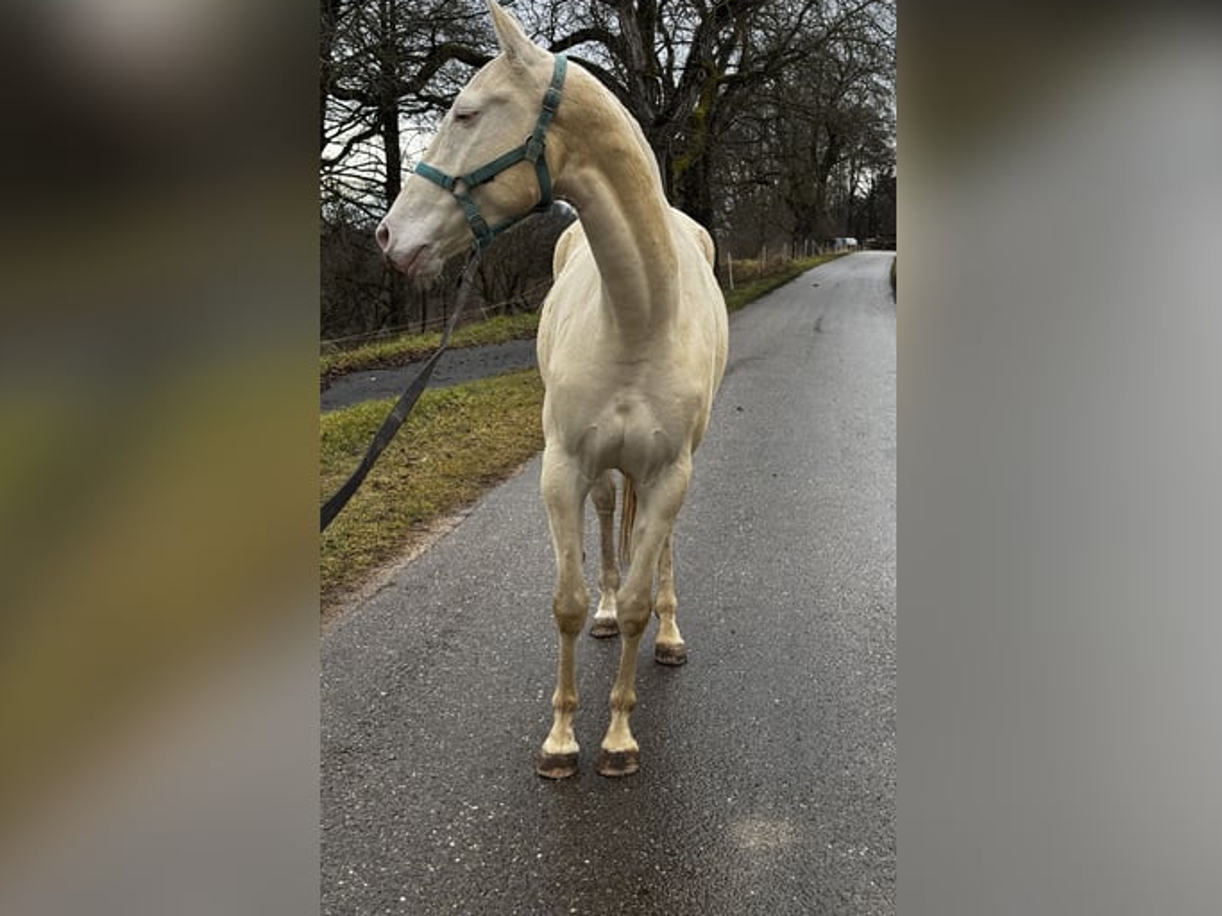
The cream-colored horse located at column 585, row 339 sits 120.2 in from the camera.
